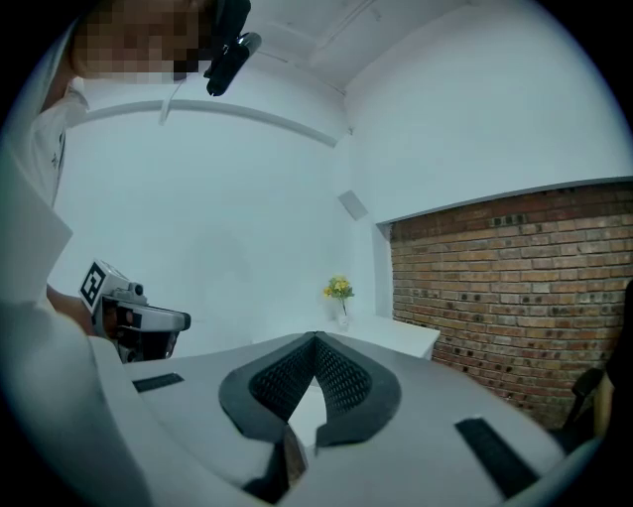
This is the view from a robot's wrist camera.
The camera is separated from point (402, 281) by 965 millimetres.
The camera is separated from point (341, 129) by 1037 millimetres.
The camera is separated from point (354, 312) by 1035 millimetres.
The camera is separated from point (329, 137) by 972 millimetres.
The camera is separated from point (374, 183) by 972 millimetres.
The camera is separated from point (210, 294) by 598 millimetres.
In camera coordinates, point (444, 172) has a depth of 583 millimetres.
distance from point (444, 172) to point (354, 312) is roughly 1042 millimetres
